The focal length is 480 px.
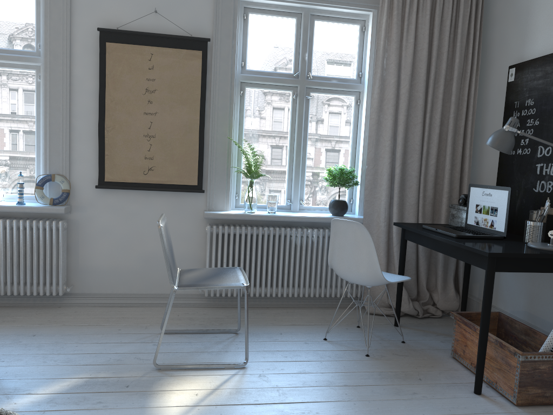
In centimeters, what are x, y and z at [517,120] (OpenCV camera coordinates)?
(135, -54, 269)

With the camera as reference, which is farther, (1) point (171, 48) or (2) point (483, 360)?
(1) point (171, 48)

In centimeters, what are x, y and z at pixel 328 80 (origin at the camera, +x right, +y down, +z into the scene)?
(41, -108, 383)

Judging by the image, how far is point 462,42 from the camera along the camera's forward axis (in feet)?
11.9

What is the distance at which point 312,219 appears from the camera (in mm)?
3647

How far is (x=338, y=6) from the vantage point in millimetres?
3682

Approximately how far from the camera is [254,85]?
3.74 meters

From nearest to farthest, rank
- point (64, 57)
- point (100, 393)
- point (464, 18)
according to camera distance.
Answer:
point (100, 393)
point (64, 57)
point (464, 18)

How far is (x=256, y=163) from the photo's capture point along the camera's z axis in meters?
3.59

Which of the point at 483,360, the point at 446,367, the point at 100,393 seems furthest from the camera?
the point at 446,367

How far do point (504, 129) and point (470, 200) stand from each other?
24.7 inches

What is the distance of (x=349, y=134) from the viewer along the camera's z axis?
12.9 ft

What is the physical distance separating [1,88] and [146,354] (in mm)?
2237

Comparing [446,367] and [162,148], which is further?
[162,148]

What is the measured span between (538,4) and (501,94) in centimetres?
63

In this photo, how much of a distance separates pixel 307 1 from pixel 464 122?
1.51 meters

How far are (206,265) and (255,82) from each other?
1455 mm

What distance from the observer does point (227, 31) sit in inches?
140

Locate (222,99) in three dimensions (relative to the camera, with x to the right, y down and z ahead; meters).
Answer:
(-0.41, -0.88, 3.60)

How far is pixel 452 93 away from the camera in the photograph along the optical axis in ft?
11.9

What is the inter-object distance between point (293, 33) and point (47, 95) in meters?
1.89

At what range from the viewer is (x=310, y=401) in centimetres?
232

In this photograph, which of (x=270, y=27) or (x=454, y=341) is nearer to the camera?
(x=454, y=341)
